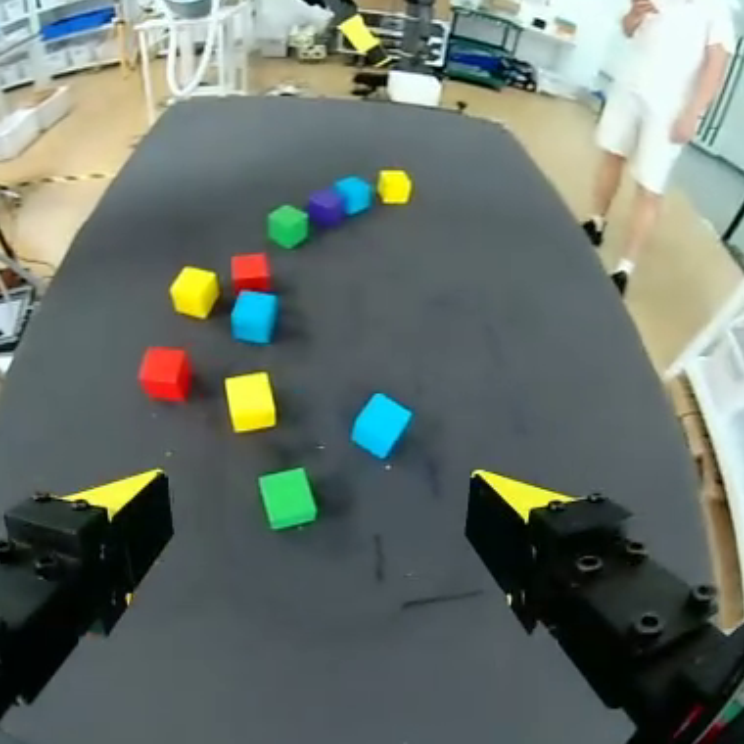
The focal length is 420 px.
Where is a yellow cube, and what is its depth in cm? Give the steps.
Position in the image: (249, 394)
Edges: (246, 374), (256, 430)
Size in pixels = sqrt((256 - 246)^2 + (430 - 374)^2) = 57 px
True size: about 4.2 cm
Distance = focal length * true size / size in pixels = 420 * 4.2 / 57 = 30.9 cm
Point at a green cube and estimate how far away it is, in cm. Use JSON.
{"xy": [284, 492], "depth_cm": 24.4}
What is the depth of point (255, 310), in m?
0.338
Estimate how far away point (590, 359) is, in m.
0.369
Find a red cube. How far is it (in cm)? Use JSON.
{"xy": [167, 367], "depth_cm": 29.2}
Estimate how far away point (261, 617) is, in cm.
21.7
